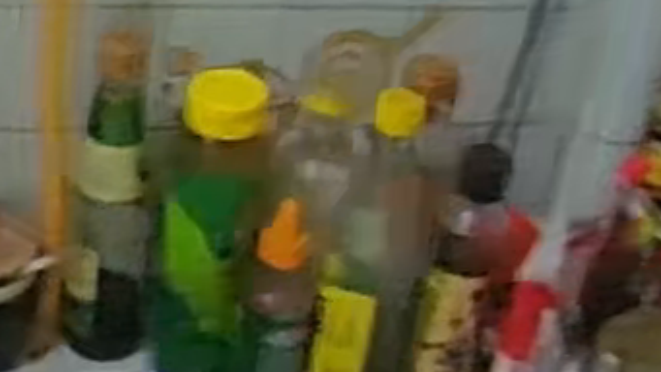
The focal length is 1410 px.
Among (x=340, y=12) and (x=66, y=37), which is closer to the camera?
(x=66, y=37)

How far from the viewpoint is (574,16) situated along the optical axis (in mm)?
999

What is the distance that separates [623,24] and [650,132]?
4.31 inches

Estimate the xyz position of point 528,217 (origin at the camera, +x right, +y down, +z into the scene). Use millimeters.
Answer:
(150, 25, 1089)

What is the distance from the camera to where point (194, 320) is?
3.289 ft

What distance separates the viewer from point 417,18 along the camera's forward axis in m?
1.048

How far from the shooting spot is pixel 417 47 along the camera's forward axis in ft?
3.458

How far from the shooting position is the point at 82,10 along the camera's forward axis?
91.2 centimetres

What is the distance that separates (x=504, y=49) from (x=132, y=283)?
318 mm

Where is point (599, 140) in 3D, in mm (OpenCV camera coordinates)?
(193, -32, 1039)

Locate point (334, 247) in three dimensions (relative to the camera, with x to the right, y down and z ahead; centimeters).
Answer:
(0.2, 4.2, 97.4)

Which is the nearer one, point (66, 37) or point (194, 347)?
point (66, 37)

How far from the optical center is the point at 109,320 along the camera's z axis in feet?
3.331

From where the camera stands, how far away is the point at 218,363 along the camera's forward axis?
3.325 feet

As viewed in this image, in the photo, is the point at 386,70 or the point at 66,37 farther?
the point at 386,70

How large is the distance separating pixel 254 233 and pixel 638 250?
0.272 meters

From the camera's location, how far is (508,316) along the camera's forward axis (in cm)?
100.7

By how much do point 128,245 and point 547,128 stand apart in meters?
0.318

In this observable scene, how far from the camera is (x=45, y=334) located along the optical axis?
3.363 feet

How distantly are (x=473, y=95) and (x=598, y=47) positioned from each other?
0.344ft

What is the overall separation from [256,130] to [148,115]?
0.084m
